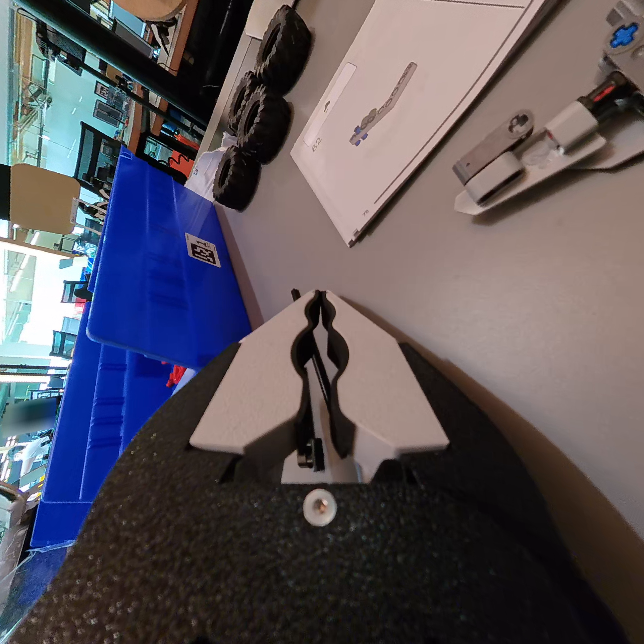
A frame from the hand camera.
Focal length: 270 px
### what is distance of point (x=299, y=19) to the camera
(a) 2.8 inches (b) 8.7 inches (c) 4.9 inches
b

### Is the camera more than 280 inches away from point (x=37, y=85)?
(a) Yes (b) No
b

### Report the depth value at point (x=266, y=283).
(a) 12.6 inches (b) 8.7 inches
b

